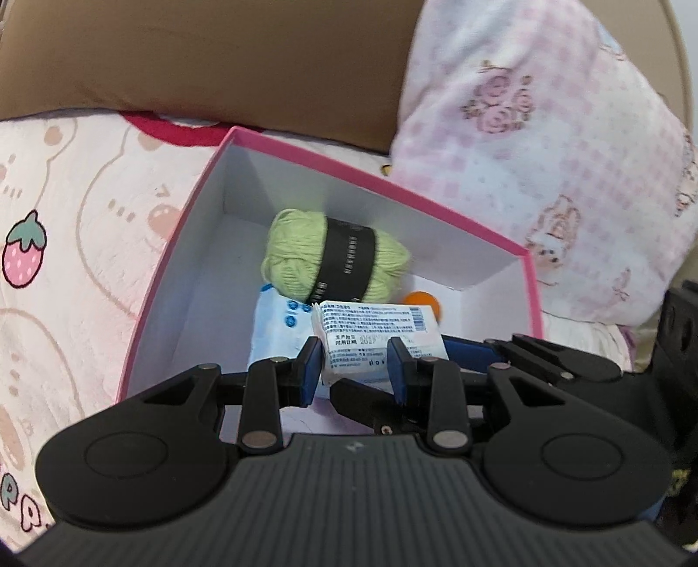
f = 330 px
Does the surface at (583, 205) fall at a range of less than 500 millimetres from the camera?
Options: Yes | No
Yes
Does the surface at (210, 52) appear deeper in the image than the surface at (468, 320)?
Options: No | Yes
No
Estimate depth: the surface at (300, 107).
Options: 308 millimetres | 217 millimetres
308 millimetres
